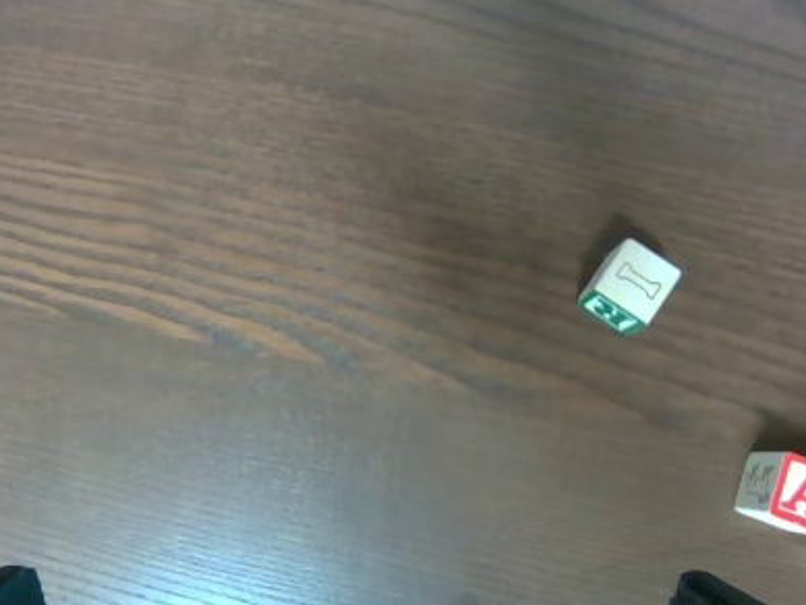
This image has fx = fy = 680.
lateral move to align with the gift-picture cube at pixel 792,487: right 0.194 meters
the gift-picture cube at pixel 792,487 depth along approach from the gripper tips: 0.169 meters
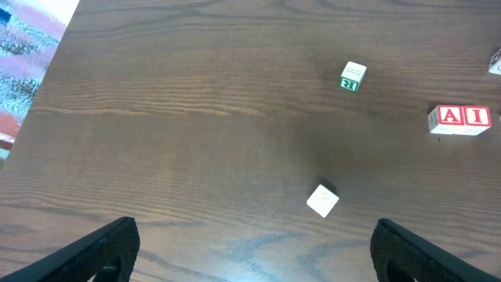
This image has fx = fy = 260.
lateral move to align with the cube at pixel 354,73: right 0.154 meters
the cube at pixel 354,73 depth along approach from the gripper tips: 0.322 meters
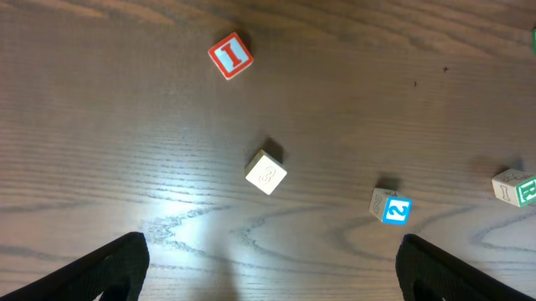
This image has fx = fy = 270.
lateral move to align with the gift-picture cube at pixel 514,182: right 0.283 meters
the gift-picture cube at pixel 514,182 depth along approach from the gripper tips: 0.194 meters
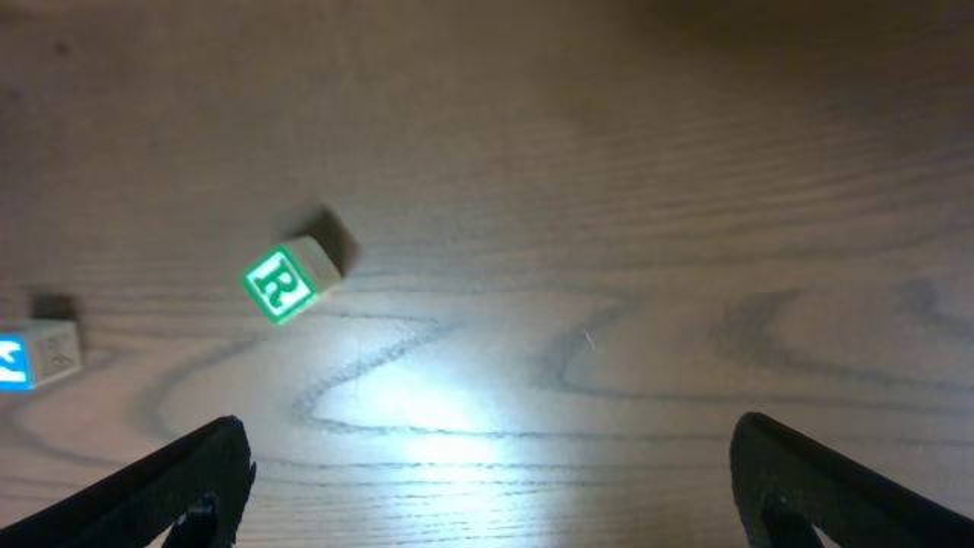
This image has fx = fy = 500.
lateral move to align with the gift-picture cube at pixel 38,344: left 0.235 meters
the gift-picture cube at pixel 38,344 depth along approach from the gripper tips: 0.145 meters
